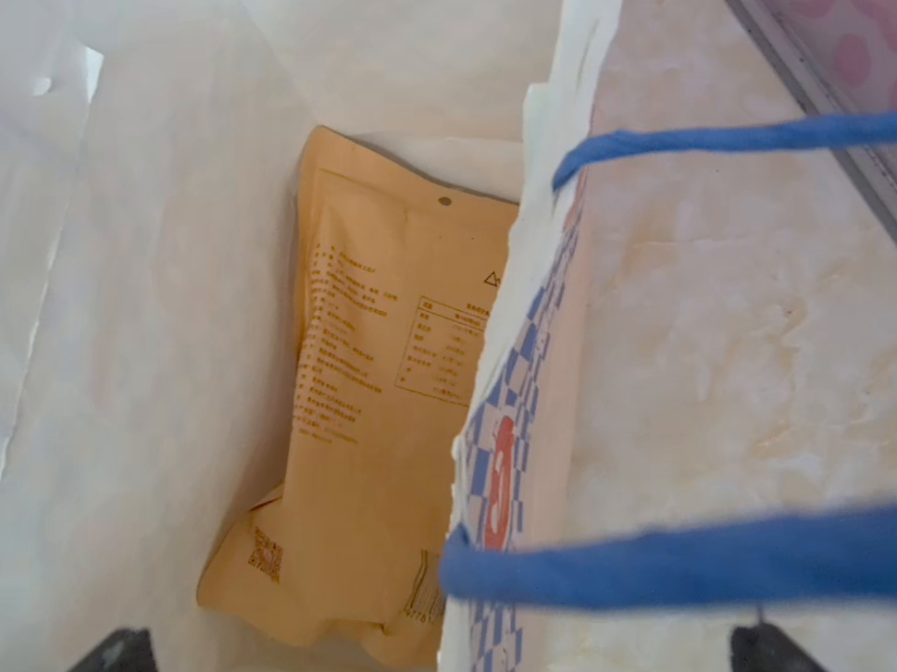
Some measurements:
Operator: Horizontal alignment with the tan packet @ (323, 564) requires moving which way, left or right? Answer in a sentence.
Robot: Horizontally, the tan packet is offset from the gripper to the left.
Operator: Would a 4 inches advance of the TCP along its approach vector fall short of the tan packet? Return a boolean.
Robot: true
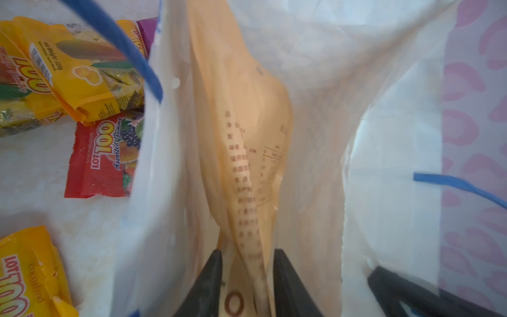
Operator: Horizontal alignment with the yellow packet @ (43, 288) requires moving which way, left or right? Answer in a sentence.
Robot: Horizontally, the yellow packet @ (43, 288) is offset from the gripper to the left.
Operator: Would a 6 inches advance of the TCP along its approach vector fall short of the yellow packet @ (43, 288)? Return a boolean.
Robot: false
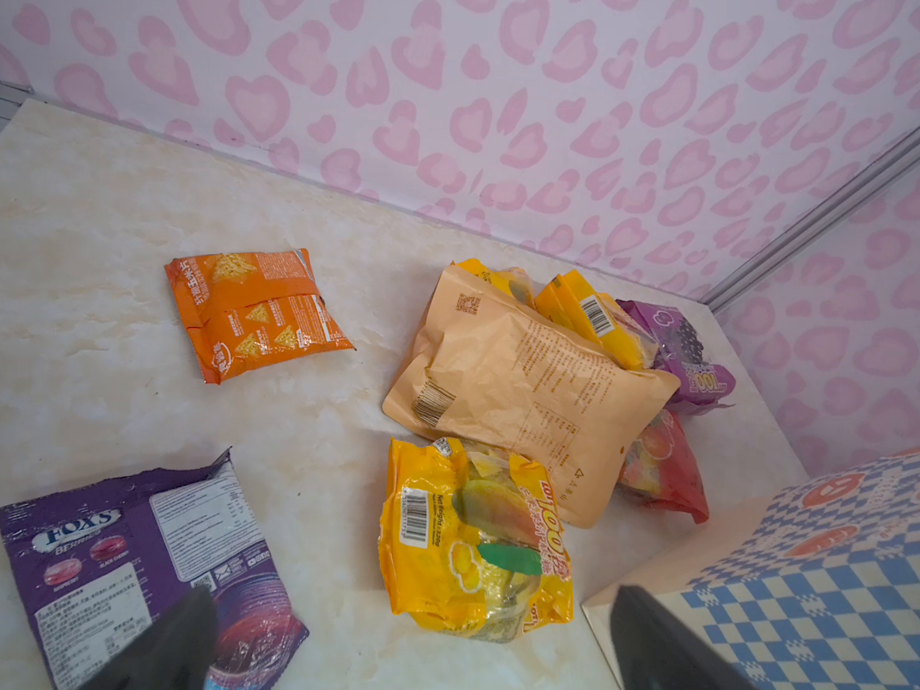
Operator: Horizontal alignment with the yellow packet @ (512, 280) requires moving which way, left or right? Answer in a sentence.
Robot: Horizontally, the yellow packet @ (512, 280) is offset from the gripper to the right.
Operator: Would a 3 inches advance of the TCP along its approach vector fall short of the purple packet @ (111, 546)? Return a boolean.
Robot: true
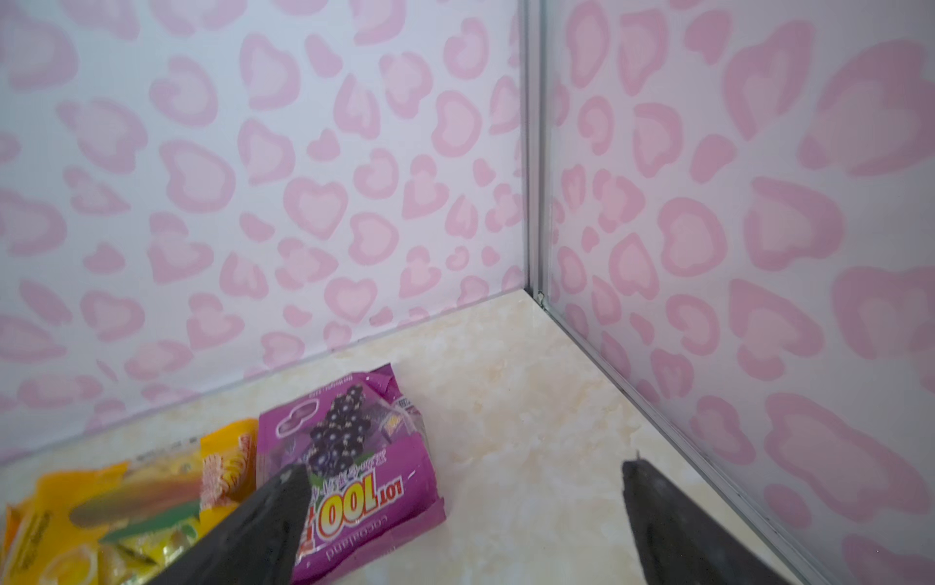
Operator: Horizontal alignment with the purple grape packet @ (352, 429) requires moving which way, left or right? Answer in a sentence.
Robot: Horizontally, the purple grape packet is offset from the gripper to the left.
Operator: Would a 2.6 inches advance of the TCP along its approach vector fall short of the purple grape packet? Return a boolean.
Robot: true
